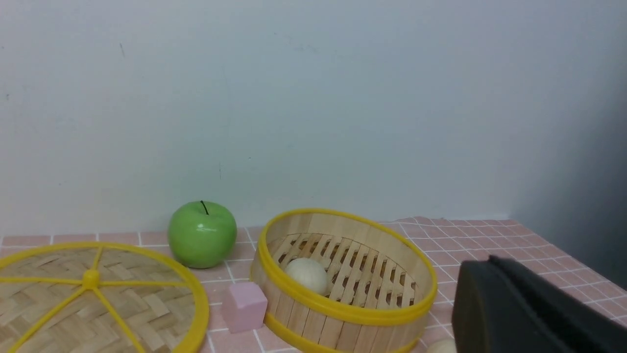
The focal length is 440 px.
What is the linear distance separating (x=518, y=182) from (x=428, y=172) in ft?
0.855

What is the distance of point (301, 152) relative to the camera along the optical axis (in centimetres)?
64.1

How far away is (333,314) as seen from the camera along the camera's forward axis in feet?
1.424

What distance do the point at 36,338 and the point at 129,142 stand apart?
0.241 m

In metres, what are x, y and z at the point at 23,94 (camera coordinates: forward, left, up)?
(0.455, 0.300, 0.090)

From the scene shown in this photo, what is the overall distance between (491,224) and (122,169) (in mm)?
727

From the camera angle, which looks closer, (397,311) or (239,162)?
(397,311)

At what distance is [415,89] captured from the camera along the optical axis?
687mm

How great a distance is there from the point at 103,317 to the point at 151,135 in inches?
8.98

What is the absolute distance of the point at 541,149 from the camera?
908 mm

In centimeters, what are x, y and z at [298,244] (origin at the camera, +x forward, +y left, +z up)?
(59.0, 2.4, -8.3)

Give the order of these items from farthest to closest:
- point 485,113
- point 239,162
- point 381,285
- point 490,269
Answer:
point 485,113 > point 239,162 > point 381,285 > point 490,269

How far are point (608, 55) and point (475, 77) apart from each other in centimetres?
34.3

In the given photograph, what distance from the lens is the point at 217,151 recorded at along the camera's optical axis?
0.580 m

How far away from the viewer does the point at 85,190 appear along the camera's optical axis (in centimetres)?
52.6

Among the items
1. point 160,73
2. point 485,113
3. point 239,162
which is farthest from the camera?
point 485,113

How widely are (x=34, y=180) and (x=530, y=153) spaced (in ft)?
2.783

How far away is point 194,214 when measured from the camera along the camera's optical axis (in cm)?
51.5

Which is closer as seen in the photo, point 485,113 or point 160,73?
point 160,73

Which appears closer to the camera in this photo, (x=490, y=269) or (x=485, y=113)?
(x=490, y=269)

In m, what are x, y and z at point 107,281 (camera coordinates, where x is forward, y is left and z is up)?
(0.424, 0.199, -0.095)

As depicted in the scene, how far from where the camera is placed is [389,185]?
755 millimetres

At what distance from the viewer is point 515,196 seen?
0.944 metres
